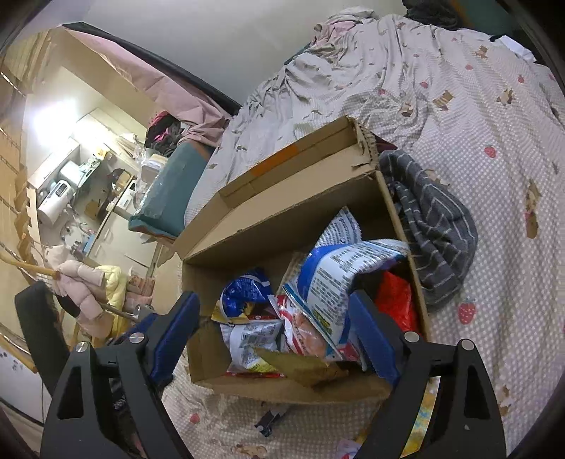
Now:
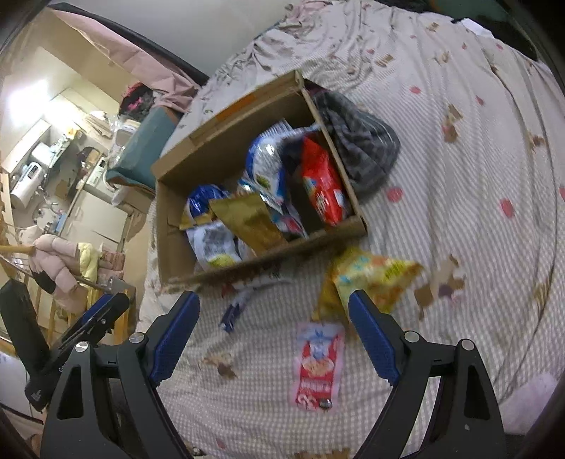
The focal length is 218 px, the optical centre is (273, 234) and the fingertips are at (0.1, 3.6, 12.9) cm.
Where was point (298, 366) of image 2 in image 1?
out of view
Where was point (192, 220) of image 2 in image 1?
[227, 319]
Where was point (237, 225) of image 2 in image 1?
[285, 370]
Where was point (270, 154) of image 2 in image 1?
[334, 291]
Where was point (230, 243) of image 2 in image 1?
[272, 344]
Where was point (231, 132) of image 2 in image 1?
[277, 219]
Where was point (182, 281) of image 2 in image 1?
[219, 392]
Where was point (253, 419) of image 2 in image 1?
out of view
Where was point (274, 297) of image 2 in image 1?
[319, 414]
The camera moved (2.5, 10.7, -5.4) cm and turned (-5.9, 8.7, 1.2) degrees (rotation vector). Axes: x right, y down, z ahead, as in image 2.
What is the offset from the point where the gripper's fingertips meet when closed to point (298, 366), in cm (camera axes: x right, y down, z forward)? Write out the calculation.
In image 1: out of view, so can't triangulate
Depth ≈ 21.8 cm
Right of the camera ≈ 2.9 cm
Down from the camera ≈ 15.2 cm
From the fingertips = (right, down, depth) − fingertips = (2.9, 15.2, 21.8) − (0.1, 3.6, 12.9) = (2.8, 11.6, 8.9) cm
Between the fingers? no
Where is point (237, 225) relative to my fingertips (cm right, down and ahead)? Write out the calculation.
In image 1: (285, 370)
Lens distortion: too large to triangulate
Depth ≈ 21.9 cm
Right of the camera = (x − centre x) × depth ÷ focal length = (237 − 273) × 21.9 ÷ 218 = -3.6 cm
Down from the camera = (y − centre y) × depth ÷ focal length = (225 − 234) × 21.9 ÷ 218 = -0.9 cm
From the fingertips = (right, down, depth) − fingertips = (-3.6, -0.9, 21.9) − (0.1, 3.6, 12.9) = (-3.7, -4.5, 9.0) cm
Between the fingers? no
